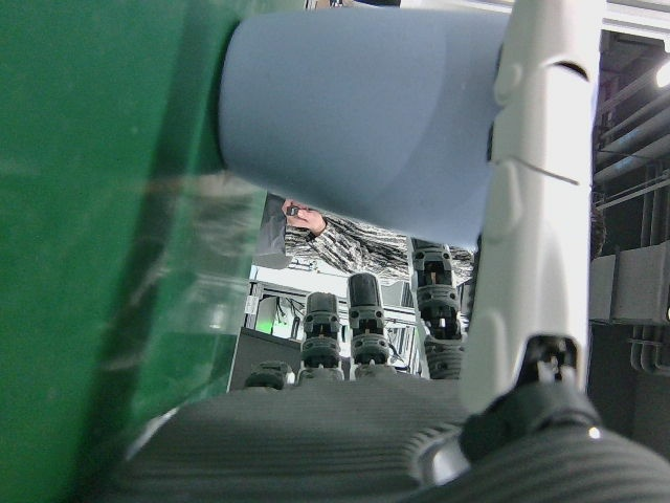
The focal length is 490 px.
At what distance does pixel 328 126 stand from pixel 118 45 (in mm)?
107

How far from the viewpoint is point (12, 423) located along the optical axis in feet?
0.370

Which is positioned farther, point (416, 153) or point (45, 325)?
point (416, 153)

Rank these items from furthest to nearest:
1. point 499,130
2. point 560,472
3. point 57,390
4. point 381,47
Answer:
point 381,47 → point 57,390 → point 499,130 → point 560,472

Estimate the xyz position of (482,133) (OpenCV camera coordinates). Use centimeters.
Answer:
(6.3, -5.3, 21.0)

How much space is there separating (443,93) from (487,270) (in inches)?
5.26

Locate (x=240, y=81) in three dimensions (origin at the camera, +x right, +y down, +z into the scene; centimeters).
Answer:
(-4.4, -8.0, 22.5)

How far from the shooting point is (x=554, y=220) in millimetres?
97

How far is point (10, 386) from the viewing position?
10.9 centimetres

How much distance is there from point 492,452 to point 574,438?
0.019 metres

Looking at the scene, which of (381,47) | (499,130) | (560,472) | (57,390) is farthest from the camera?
(381,47)

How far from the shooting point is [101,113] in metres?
0.125

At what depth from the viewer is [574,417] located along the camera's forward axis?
0.089 metres

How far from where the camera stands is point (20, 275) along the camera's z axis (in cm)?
10.6

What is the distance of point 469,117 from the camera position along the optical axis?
210 millimetres

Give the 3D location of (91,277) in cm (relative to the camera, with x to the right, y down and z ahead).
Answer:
(-6.8, 0.6, 13.5)

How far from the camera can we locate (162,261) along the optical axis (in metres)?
0.186

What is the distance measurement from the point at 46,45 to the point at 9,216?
37 millimetres

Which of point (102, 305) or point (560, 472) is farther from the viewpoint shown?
point (102, 305)

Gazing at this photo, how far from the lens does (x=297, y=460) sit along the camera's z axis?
0.360 feet

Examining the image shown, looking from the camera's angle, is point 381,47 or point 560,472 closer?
point 560,472

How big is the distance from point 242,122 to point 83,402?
0.140m

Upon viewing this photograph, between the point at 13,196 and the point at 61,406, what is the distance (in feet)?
0.205
